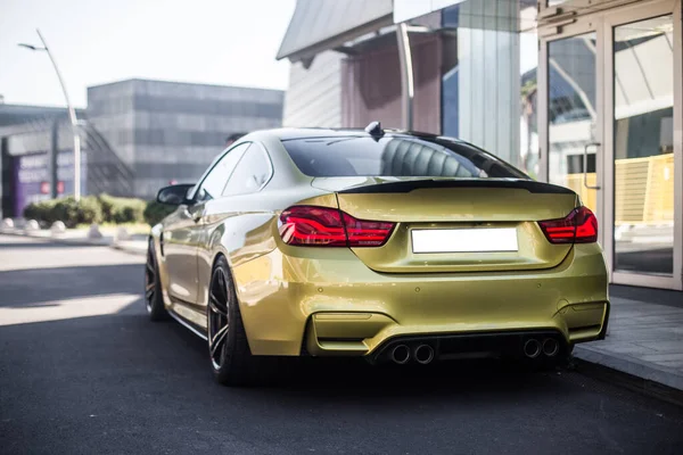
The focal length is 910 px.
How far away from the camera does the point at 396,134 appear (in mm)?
5664

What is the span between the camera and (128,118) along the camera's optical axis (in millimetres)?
61500

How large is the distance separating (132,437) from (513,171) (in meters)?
2.62

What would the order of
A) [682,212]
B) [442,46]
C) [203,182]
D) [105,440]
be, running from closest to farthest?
[105,440] → [203,182] → [682,212] → [442,46]

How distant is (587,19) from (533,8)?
67 centimetres

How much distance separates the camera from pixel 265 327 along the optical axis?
4465 mm

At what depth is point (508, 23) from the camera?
11.0 m

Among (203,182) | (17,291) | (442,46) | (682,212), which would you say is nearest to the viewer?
(203,182)

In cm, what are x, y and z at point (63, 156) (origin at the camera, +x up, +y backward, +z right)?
(484, -6203, -1895)

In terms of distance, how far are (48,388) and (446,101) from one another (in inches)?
437

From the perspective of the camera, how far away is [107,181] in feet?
203

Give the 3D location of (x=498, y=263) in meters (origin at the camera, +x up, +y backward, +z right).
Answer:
(-0.17, -4.36, 0.75)

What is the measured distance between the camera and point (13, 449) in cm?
378

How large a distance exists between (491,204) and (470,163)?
3.05ft

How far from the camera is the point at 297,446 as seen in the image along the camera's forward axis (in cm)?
382

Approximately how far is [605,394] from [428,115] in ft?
37.3

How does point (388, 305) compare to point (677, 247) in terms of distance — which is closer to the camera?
point (388, 305)

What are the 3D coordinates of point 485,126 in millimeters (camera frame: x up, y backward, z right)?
(1425, -12891, 2037)

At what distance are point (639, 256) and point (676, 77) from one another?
6.10 ft

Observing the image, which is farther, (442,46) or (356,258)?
(442,46)

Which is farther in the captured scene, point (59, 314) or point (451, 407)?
point (59, 314)

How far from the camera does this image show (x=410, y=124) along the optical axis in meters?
12.0

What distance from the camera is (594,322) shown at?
462 centimetres
